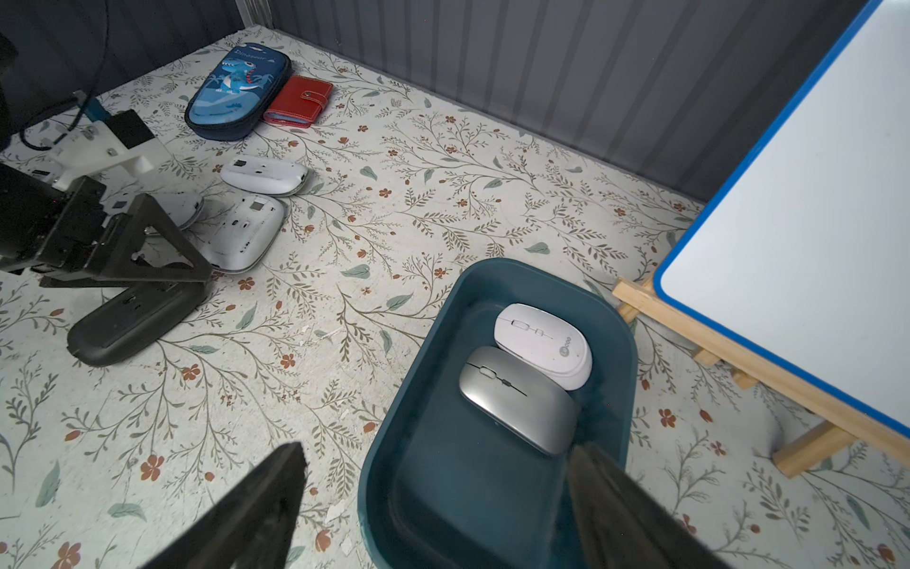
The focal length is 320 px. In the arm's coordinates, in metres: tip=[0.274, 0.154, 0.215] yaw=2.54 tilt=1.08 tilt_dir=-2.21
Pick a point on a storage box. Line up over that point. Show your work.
Storage box: at (443, 492)
Going straight down, the gripper lands at: (426, 500)
Error right in the image ≈ 0.013 m
Error up in the image ≈ 0.005 m
Image right, in the arm's axes = (cos(yaw), sin(yaw)) = (cos(2.54), sin(2.54)) = (-0.824, 0.566)
Image up, in the arm's axes = (-sin(yaw), cos(yaw)) = (-0.566, -0.824)
Move = error right * image right + error up * image up = 0.013 * (-0.824, 0.566) + 0.005 * (-0.566, -0.824) = (-0.014, 0.003) m
New position = tip + move = (0.274, 0.154) + (-0.014, 0.003) = (0.260, 0.157) m
Length of the move = sqrt((-0.014)^2 + 0.003^2) = 0.014 m
Already lined up (within 0.02 m)? 0.014 < 0.02, so yes
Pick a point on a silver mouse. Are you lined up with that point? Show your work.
Silver mouse: at (517, 399)
Going straight down, the gripper lands at: (426, 500)
Error right in the image ≈ 0.075 m
Error up in the image ≈ 0.069 m
Image right, in the arm's axes = (cos(yaw), sin(yaw)) = (cos(2.54), sin(2.54)) = (-0.824, 0.566)
Image up, in the arm's axes = (-sin(yaw), cos(yaw)) = (-0.566, -0.824)
Move = error right * image right + error up * image up = 0.075 * (-0.824, 0.566) + 0.069 * (-0.566, -0.824) = (-0.101, -0.014) m
New position = tip + move = (0.274, 0.154) + (-0.101, -0.014) = (0.173, 0.140) m
Length of the move = sqrt((-0.101)^2 + (-0.014)^2) = 0.102 m
Lined up (within 0.02 m)? 0.102 >= 0.02, so no
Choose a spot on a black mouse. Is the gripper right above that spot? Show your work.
Black mouse: at (133, 320)
Going straight down, the gripper lands at: (426, 500)
Error right in the image ≈ -0.286 m
Error up in the image ≈ 0.130 m
Image right, in the arm's axes = (cos(yaw), sin(yaw)) = (cos(2.54), sin(2.54)) = (-0.824, 0.566)
Image up, in the arm's axes = (-sin(yaw), cos(yaw)) = (-0.566, -0.824)
Move = error right * image right + error up * image up = -0.286 * (-0.824, 0.566) + 0.130 * (-0.566, -0.824) = (0.162, -0.269) m
New position = tip + move = (0.274, 0.154) + (0.162, -0.269) = (0.436, -0.115) m
Length of the move = sqrt(0.162^2 + (-0.269)^2) = 0.314 m
Lined up (within 0.02 m)? 0.314 >= 0.02, so no
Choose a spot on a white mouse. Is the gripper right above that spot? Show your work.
White mouse: at (541, 345)
Going straight down, the gripper lands at: (426, 500)
Error right in the image ≈ 0.102 m
Error up in the image ≈ 0.114 m
Image right, in the arm's axes = (cos(yaw), sin(yaw)) = (cos(2.54), sin(2.54)) = (-0.824, 0.566)
Image up, in the arm's axes = (-sin(yaw), cos(yaw)) = (-0.566, -0.824)
Move = error right * image right + error up * image up = 0.102 * (-0.824, 0.566) + 0.114 * (-0.566, -0.824) = (-0.149, -0.036) m
New position = tip + move = (0.274, 0.154) + (-0.149, -0.036) = (0.125, 0.118) m
Length of the move = sqrt((-0.149)^2 + (-0.036)^2) = 0.153 m
Lined up (within 0.02 m)? 0.153 >= 0.02, so no
